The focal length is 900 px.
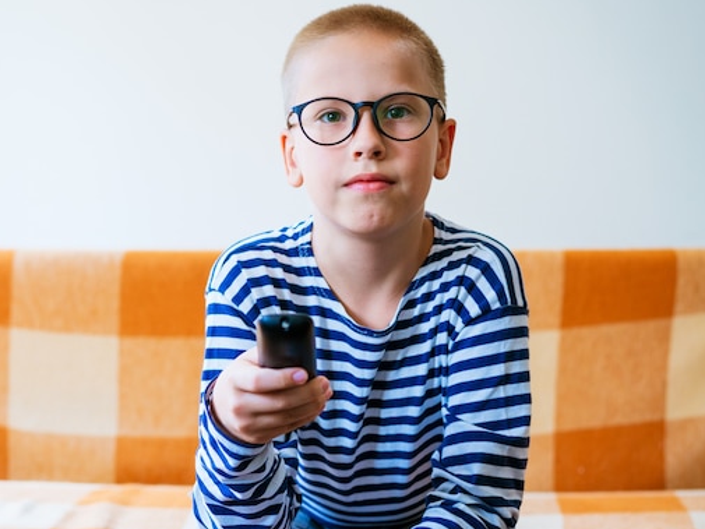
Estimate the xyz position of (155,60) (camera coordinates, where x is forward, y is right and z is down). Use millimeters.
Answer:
(1582, -347, -360)

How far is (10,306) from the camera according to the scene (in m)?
1.52

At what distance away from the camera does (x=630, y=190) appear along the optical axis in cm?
161

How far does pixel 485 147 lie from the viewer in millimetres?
1592

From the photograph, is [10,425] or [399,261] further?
[10,425]

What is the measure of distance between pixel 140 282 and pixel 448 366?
72 centimetres

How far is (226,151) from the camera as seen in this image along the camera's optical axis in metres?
1.59

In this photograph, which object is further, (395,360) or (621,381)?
(621,381)

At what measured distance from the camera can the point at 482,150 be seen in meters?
1.59

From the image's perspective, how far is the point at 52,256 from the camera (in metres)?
1.52

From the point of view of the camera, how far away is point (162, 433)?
1.51 m

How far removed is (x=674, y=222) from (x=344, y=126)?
36.3 inches

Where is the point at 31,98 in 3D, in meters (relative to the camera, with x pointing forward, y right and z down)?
(1.60, -0.57, -0.30)

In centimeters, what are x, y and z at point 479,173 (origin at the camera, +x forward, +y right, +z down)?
(160, 23, -16)

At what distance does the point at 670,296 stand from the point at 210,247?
802 millimetres

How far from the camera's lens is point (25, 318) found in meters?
1.53

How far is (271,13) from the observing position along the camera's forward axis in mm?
1574

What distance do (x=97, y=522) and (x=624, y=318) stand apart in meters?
0.90

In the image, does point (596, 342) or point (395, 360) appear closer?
point (395, 360)

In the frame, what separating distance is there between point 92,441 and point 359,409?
739 millimetres

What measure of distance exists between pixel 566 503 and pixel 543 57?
757mm
